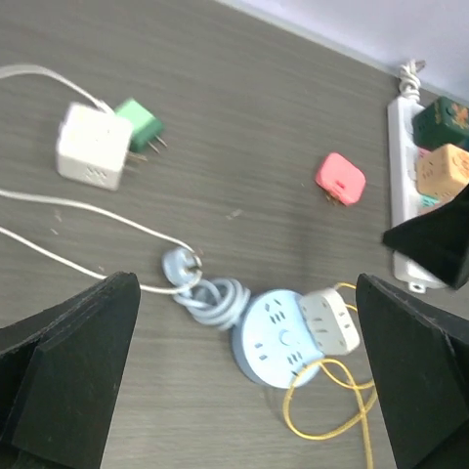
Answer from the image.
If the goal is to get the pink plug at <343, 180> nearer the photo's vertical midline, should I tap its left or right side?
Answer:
right
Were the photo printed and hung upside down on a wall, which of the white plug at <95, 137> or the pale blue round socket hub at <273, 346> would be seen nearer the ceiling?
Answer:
the pale blue round socket hub
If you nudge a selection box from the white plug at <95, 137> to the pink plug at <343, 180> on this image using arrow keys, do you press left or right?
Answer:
right
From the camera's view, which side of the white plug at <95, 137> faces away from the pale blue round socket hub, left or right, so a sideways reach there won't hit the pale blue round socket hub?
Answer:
left
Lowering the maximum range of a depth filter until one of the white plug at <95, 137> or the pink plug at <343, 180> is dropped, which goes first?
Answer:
the pink plug
